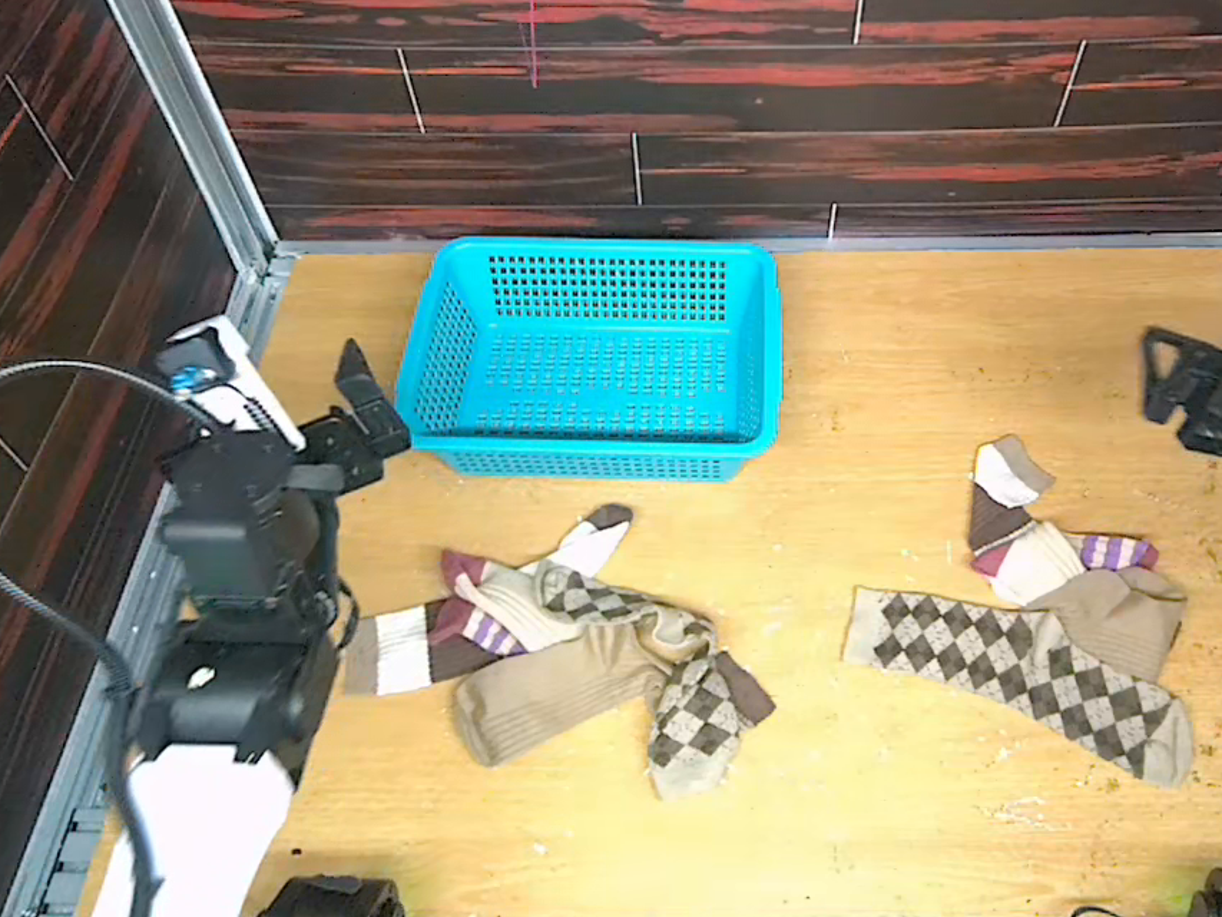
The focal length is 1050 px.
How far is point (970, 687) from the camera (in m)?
0.89
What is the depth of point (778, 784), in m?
0.85
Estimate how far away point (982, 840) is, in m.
0.83
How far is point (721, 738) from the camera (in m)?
0.85
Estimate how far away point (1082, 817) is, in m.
0.84
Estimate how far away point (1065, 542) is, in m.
0.94
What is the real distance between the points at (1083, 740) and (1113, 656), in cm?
7.5
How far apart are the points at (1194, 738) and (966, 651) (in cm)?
19.2
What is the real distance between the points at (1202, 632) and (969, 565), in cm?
20.8
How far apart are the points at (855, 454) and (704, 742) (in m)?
0.33
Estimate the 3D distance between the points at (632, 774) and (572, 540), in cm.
21.7
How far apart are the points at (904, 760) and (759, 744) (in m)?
0.12
